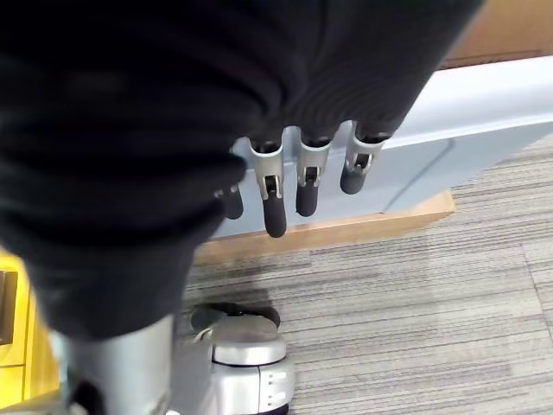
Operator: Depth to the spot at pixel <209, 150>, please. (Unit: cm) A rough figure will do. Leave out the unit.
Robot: 7
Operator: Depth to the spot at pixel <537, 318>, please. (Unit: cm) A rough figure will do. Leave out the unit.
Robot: 48
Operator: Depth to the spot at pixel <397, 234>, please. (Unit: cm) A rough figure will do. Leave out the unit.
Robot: 51
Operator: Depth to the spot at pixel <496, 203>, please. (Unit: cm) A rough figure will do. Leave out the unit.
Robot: 52
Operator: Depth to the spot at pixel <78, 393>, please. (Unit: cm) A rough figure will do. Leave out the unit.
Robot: 7
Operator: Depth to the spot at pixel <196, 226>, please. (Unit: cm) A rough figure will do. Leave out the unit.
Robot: 7
